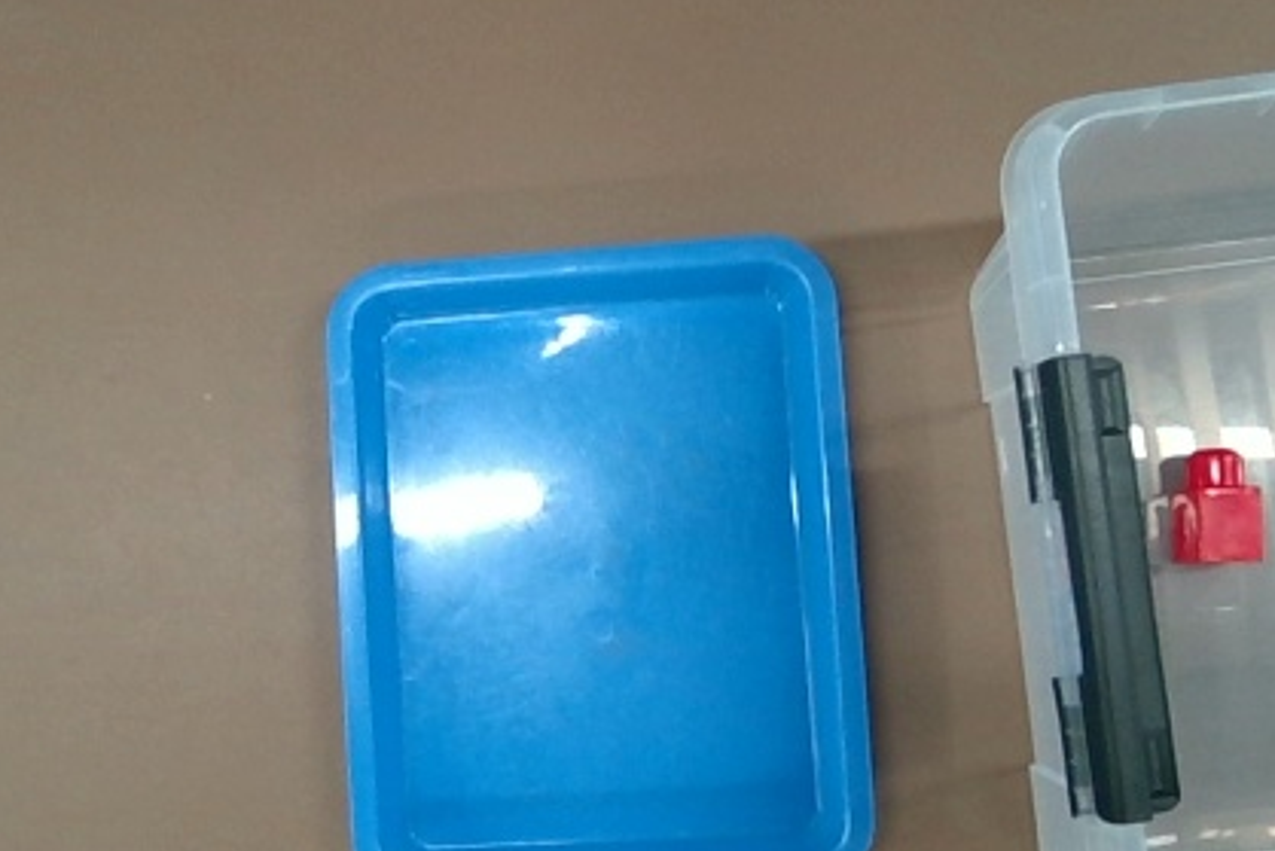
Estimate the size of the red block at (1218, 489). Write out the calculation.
Physical size: about 5.6 cm
Edge pixels: (1218, 449), (1218, 562)
Apparent size = 562 - 449 = 113 px
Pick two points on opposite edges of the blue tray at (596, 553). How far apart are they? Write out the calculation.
Physical size: about 26.6 cm
Edge pixels: (338, 590), (856, 560)
Apparent size = sqrt((856 - 338)^2 + (590 - 560)^2) = 519 px
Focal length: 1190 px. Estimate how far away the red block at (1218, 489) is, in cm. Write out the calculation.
Depth = focal length * physical size / apparent size = 1190 * 5.6 / 113 = 59.0 cm
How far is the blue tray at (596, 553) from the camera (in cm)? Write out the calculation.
Depth = focal length * physical size / apparent size = 1190 * 26.6 / 519 = 61.0 cm
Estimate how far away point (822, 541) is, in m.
0.605
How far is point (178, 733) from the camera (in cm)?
63.7
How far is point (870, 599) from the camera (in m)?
0.622
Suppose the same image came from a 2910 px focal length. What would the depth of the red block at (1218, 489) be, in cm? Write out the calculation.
Depth = focal length * physical size / apparent size = 2910 * 5.6 / 113 = 144.2 cm
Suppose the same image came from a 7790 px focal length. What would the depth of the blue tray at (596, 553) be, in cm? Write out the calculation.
Depth = focal length * physical size / apparent size = 7790 * 26.6 / 519 = 399.3 cm
